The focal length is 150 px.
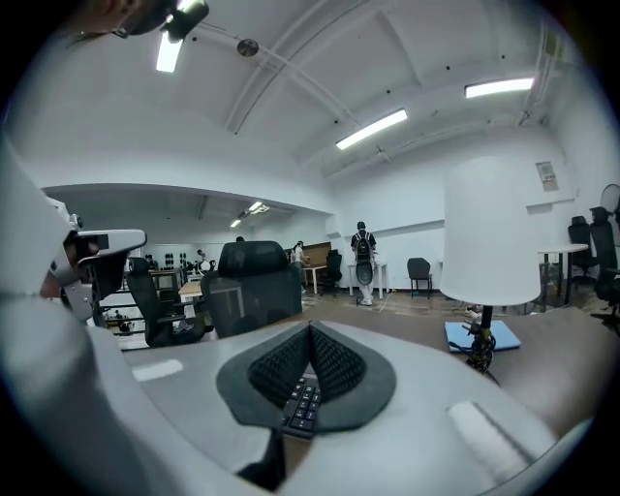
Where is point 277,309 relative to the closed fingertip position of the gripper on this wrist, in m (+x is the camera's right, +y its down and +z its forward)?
(-0.166, 0.274, 0.621)

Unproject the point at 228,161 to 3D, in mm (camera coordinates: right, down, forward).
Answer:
(-1425, -1494, 2127)

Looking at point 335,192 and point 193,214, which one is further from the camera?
point 193,214

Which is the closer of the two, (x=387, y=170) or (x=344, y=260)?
(x=387, y=170)

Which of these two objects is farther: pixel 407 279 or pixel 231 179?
pixel 407 279

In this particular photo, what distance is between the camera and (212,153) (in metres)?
1.93

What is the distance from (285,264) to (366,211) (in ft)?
11.15

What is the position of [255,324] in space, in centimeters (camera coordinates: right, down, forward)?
(-27.5, 38.1, 65.5)

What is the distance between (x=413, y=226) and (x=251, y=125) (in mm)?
3915

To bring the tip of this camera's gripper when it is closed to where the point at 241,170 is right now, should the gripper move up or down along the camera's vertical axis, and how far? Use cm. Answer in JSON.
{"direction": "up", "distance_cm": 144.3}

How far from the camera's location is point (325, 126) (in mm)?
2426

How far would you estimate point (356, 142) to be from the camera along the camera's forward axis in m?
2.83

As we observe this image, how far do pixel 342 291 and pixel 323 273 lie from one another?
0.84 m

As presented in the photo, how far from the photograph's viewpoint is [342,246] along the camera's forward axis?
13.668ft

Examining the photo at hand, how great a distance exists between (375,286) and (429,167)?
10.353 feet

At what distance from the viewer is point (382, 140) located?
2.68 meters

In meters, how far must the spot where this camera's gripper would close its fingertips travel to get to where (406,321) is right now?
0.57

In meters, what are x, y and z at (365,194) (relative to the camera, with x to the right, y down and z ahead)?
(1.443, -1.394, 3.572)

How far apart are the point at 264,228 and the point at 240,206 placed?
151.1 centimetres

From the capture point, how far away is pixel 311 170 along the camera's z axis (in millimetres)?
3631

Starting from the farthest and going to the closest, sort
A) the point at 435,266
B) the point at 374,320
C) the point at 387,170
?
the point at 387,170, the point at 435,266, the point at 374,320

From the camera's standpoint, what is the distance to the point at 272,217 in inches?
251.58

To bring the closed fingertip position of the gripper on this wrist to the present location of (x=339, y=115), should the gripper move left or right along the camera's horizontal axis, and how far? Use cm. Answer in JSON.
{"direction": "right", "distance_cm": 51.6}

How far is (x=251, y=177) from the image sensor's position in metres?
2.44

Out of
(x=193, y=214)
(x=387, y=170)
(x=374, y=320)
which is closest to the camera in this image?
(x=374, y=320)

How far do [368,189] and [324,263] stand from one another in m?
2.68

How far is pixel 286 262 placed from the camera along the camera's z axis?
80.4cm
